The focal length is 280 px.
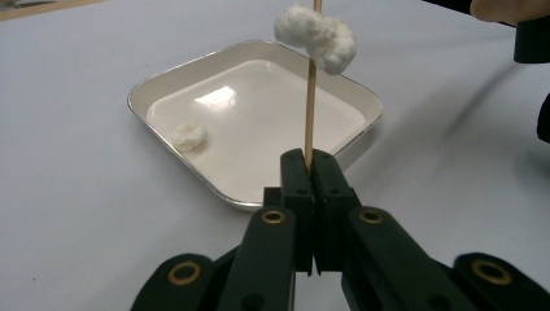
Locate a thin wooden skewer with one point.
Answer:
[309,109]

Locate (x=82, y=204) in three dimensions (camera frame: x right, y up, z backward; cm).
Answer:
(-11.2, -2.8, -16.2)

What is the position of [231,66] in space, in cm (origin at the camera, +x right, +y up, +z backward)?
(-4.1, 8.4, -26.5)

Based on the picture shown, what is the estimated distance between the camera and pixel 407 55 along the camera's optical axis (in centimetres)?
31.5

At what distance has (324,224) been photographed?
75 mm

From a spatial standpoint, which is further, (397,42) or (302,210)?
(397,42)

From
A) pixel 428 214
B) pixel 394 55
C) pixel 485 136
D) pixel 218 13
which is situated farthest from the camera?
pixel 218 13

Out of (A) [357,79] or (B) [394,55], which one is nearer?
(A) [357,79]

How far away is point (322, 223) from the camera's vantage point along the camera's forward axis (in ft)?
0.253

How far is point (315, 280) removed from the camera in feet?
0.463

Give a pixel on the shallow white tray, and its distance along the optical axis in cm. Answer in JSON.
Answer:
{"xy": [156, 84], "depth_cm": 22.2}

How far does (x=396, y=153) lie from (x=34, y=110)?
27.5 cm

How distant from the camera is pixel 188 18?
0.343 metres

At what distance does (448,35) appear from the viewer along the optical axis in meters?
0.358

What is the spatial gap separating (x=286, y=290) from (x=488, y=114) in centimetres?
27.9

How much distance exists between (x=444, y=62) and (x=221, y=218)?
296 mm

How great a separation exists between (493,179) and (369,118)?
95mm

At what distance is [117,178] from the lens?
17.6 cm

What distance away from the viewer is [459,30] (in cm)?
37.3
